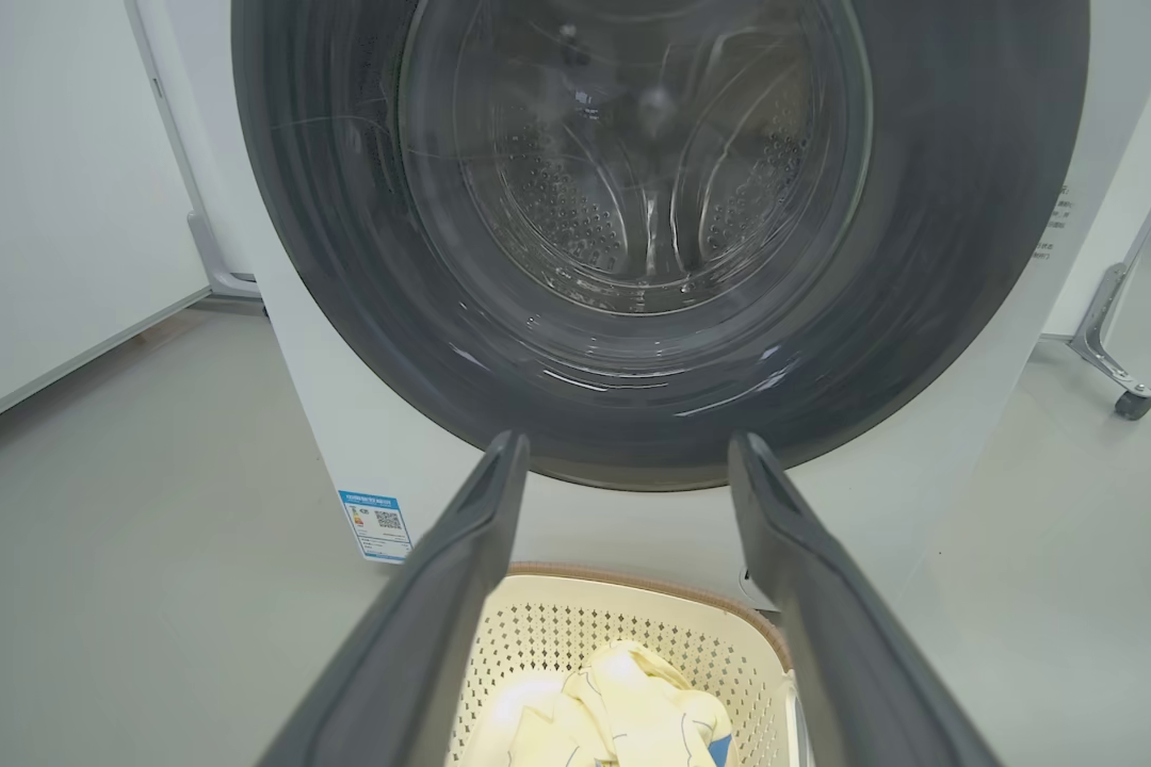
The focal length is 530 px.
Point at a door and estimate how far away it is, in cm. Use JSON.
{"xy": [959, 213], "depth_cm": 28.8}
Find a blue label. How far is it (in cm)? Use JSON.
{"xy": [375, 521], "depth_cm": 54.7}
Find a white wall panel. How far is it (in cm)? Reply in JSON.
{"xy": [42, 213], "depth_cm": 77.8}
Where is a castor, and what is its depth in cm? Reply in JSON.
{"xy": [1137, 407], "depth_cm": 90.0}
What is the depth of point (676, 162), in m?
0.369
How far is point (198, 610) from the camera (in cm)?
56.4
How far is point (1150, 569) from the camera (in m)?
0.632
